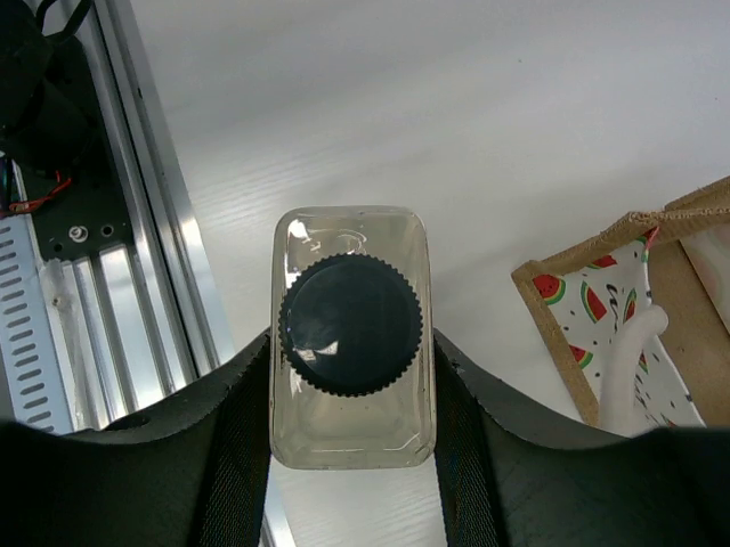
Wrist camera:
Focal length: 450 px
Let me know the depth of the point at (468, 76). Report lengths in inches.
14.9 inches
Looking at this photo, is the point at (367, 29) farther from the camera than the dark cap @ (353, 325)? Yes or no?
yes
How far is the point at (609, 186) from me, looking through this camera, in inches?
14.1 inches
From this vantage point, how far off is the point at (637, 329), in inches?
7.0 inches
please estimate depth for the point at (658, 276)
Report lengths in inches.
13.2 inches
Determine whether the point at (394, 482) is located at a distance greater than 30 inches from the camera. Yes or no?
no
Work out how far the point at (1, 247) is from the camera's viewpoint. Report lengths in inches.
13.9 inches
